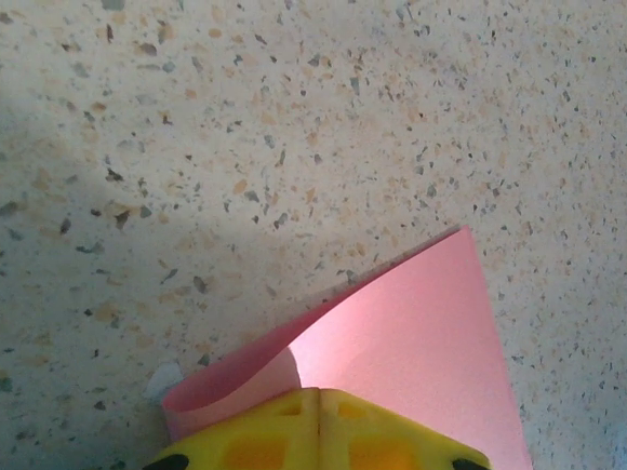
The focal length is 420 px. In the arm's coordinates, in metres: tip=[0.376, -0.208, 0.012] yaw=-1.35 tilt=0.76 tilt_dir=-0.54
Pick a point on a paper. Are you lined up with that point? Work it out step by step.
Paper: pixel (407, 343)
Spot straight below the gripper: (310, 409)
Error right in the image ≈ 0.029 m
Error up in the image ≈ 0.013 m
Image right, in the arm's axes = (cos(yaw), sin(yaw)) = (cos(-1.35), sin(-1.35)) = (0.219, -0.976)
Image up, in the arm's axes = (-sin(yaw), cos(yaw)) = (0.976, 0.219)
Move = error right × image right + error up × image up = 0.029 × (0.219, -0.976) + 0.013 × (0.976, 0.219) = (0.019, -0.025) m
New position = tip + move = (0.376, -0.208) + (0.019, -0.025) = (0.395, -0.233) m
Distance to move = √(0.019² + (-0.025)²) = 0.031 m
Lined up (within 0.02 m)? 0.031 ≥ 0.02, so no
